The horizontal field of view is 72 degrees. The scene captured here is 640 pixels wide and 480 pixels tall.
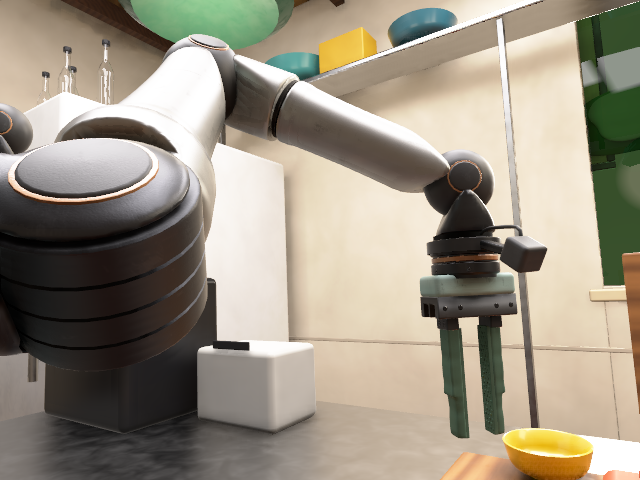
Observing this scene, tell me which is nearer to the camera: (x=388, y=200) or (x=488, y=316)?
(x=488, y=316)

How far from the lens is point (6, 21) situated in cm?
235.9

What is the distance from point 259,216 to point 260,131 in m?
1.960

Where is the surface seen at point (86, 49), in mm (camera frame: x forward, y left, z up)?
(2718, 1435, 1171)

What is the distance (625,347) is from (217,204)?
1840 millimetres

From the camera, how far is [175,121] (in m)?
0.268

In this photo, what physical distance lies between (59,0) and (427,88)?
2.208 metres

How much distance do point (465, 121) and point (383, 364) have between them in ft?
4.200

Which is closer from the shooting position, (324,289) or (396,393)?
(396,393)

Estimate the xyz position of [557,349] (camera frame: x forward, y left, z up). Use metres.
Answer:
(1.850, -0.994, -0.458)

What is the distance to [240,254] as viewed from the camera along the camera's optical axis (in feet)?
7.381

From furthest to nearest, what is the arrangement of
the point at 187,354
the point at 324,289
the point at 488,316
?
the point at 324,289 > the point at 187,354 > the point at 488,316

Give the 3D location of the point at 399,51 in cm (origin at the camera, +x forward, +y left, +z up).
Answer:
(200.7, -36.1, 85.6)

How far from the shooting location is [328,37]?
262.3cm

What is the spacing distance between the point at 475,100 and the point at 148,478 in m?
2.017

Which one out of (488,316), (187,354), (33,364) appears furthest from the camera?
(33,364)

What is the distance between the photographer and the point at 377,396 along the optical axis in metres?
2.291

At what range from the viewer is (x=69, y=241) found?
0.578 feet

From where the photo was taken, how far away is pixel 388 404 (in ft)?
7.395

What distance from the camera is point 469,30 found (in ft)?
6.103

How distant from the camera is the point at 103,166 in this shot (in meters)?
0.198

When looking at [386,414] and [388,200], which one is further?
[388,200]

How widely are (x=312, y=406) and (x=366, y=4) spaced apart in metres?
2.250
